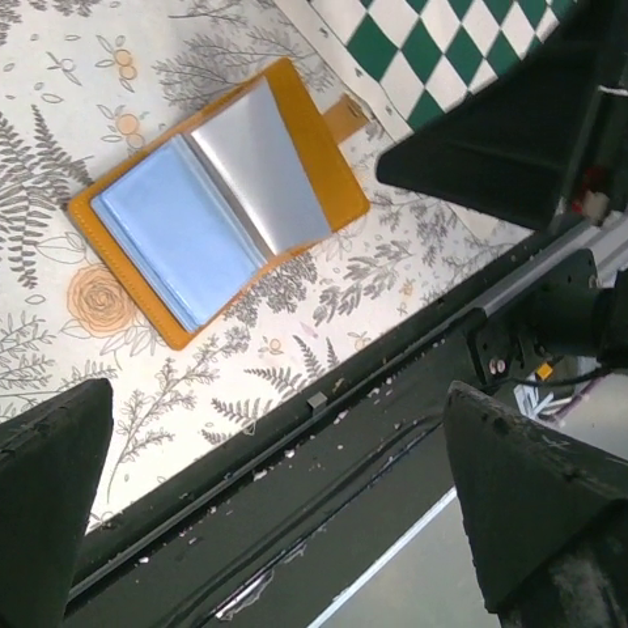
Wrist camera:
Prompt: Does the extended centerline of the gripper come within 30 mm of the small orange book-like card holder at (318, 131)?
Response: No

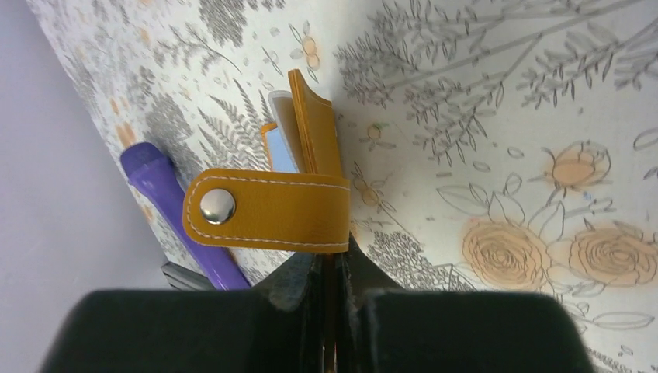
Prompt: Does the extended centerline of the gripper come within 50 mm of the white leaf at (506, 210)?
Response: No

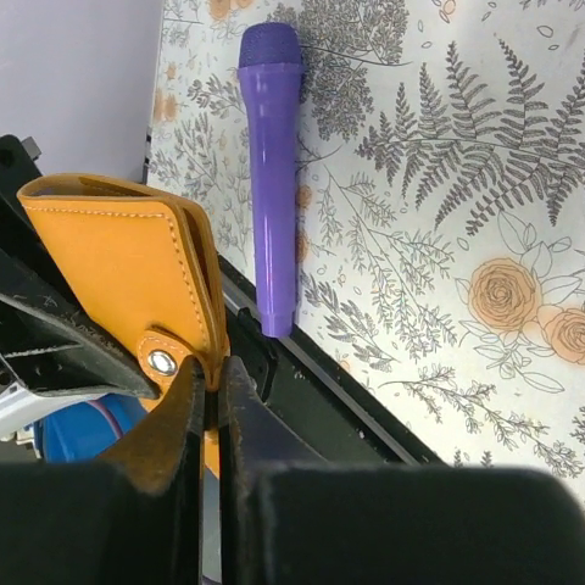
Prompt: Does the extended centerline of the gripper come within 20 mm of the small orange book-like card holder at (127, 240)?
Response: No

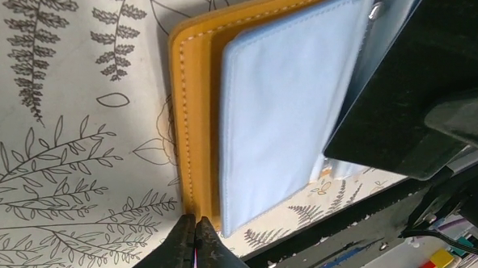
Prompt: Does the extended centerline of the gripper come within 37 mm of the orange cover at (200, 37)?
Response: No

